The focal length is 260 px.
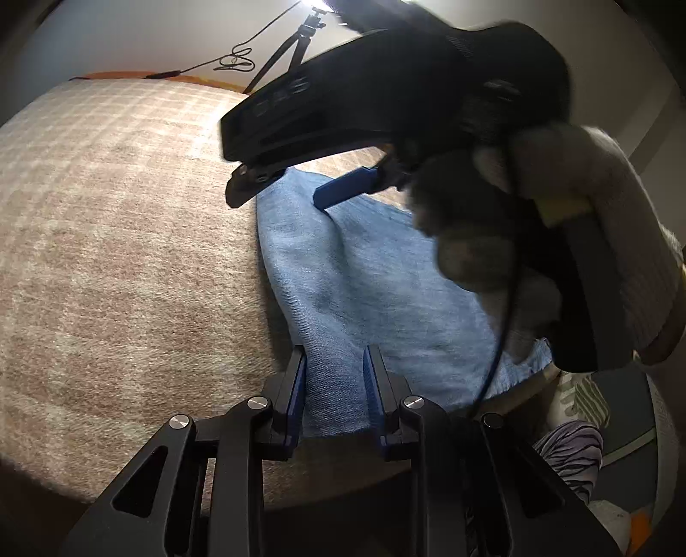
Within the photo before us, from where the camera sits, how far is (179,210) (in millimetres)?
167

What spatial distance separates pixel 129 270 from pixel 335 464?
0.532 feet

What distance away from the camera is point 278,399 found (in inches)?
3.32

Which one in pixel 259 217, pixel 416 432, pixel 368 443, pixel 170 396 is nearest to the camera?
pixel 416 432

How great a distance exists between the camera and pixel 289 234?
0.590 ft

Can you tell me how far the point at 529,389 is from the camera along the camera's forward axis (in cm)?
28.2

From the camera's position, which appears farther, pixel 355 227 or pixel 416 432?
pixel 355 227

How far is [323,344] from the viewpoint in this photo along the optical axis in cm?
13.0

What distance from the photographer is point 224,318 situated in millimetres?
145

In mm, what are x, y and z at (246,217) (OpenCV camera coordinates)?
(-74, -54, 198)

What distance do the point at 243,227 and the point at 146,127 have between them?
19.5 centimetres

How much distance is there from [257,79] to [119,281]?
1.450 ft

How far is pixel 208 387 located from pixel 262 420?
0.204 feet

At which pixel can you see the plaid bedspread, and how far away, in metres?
(128, 257), 0.124 metres

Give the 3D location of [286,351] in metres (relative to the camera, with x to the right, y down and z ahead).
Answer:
(-0.031, 0.040, 0.152)

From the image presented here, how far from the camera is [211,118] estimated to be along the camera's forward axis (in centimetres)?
26.9

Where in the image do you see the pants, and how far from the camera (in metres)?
(369,278), 0.202 metres

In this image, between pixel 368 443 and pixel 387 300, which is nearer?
pixel 368 443

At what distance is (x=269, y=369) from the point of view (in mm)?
141
